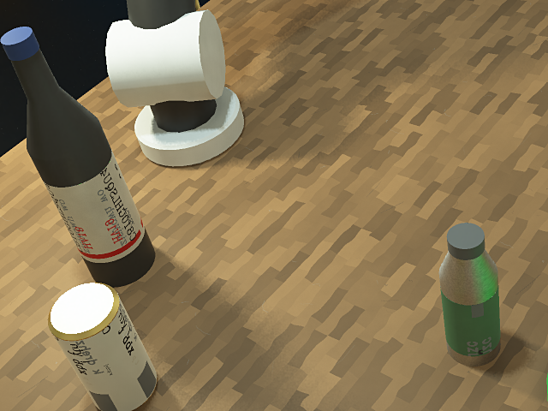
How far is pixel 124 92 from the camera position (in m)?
1.010

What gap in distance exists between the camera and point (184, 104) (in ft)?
3.381

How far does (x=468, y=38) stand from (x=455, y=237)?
0.539 metres

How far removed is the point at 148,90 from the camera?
100.4 cm

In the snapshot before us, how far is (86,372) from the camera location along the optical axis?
0.752m

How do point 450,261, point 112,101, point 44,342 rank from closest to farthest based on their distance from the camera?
point 450,261
point 44,342
point 112,101

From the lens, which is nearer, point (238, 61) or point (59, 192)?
point (59, 192)

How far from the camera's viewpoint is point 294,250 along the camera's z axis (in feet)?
2.993

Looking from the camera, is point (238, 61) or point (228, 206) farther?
point (238, 61)

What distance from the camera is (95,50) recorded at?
3.062 m

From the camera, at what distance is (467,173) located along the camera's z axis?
3.102ft

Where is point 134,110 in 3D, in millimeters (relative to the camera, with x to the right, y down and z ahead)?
(-197, -133, 1180)

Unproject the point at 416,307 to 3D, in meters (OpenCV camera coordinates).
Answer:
(0.140, 0.100, 0.820)

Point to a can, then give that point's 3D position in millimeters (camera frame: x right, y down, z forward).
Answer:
(103, 347), at (-149, 124, 732)

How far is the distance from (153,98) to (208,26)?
4.33 inches

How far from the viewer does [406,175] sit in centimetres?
96.5

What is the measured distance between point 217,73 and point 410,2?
36.7 cm

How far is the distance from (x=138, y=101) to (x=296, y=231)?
26.3 cm
